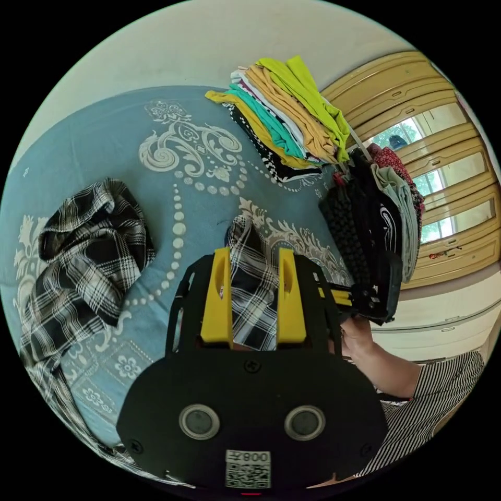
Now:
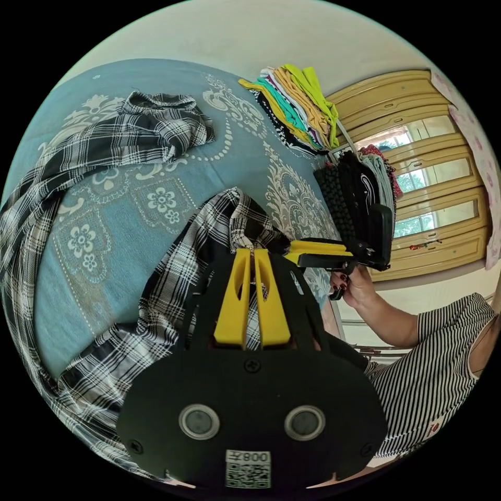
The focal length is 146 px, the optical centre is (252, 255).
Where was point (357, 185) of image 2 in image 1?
[375, 218]
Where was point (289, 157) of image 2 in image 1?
[282, 204]
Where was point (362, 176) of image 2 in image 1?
[383, 210]
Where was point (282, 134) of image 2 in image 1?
[271, 165]
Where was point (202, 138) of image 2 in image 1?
[134, 273]
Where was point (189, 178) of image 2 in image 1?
[141, 335]
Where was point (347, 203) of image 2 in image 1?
[362, 243]
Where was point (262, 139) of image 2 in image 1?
[237, 194]
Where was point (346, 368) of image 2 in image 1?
on the gripper
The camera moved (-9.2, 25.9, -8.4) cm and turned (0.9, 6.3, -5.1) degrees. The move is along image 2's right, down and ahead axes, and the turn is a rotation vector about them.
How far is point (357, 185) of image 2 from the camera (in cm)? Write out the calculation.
Match in image 1: (375, 218)
Lens distortion: too large to triangulate
Depth ~ 56.6 cm
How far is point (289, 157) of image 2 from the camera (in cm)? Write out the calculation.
Match in image 1: (282, 204)
Lens distortion: too large to triangulate
Depth ~ 51.5 cm
